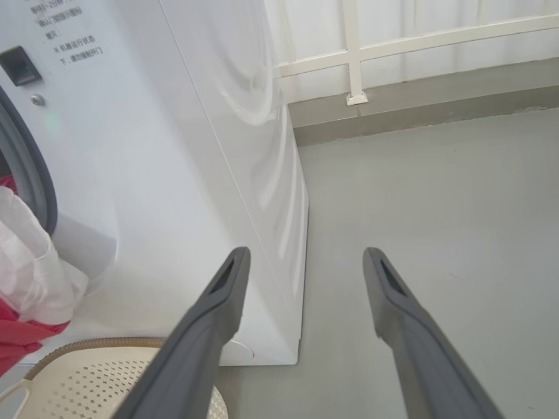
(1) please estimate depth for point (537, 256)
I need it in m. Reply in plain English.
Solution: Point (537, 256) sits 0.473 metres from the camera.
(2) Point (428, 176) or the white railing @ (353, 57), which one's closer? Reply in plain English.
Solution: Of the white railing @ (353, 57) and point (428, 176), the lower depth value goes to point (428, 176).
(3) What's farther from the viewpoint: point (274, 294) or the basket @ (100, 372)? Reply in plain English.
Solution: Of point (274, 294) and the basket @ (100, 372), the more distant from the viewpoint is the basket @ (100, 372).
